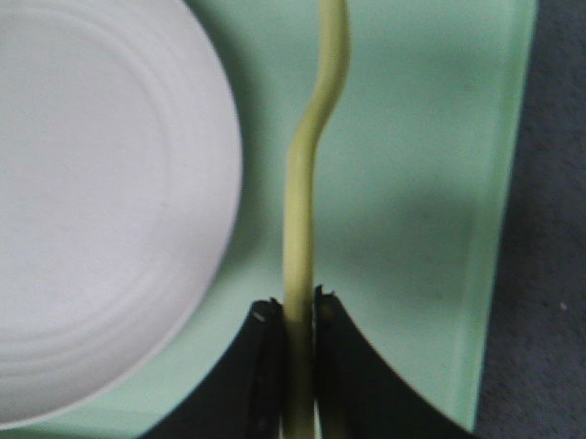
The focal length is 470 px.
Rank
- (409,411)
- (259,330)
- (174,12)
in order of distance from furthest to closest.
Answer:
(174,12) > (259,330) > (409,411)

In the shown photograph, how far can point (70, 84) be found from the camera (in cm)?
21.9

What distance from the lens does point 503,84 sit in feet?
0.722

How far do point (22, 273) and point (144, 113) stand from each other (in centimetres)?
9.5

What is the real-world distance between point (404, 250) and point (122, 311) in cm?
13.4

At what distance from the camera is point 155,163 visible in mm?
220

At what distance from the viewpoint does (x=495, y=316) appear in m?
0.227

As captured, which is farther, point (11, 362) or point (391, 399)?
point (11, 362)

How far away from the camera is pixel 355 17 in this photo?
219 mm

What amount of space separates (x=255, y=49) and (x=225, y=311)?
0.125m

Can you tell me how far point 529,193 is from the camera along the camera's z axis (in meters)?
0.225

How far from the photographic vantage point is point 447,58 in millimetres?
220

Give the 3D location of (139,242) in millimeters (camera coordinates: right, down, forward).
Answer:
(-73, 11, 223)

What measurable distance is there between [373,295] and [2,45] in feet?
0.691

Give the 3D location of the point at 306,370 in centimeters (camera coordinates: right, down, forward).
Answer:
(0.3, 3.2, 10.0)

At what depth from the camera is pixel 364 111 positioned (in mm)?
221

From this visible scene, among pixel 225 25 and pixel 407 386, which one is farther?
pixel 225 25

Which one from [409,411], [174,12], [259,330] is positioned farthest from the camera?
[174,12]

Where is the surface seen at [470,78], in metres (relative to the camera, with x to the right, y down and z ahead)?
(0.083, -0.066, 0.220)

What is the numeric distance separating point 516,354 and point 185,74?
0.673 ft

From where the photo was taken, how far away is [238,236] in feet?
0.734

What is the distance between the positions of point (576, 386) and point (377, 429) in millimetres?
213
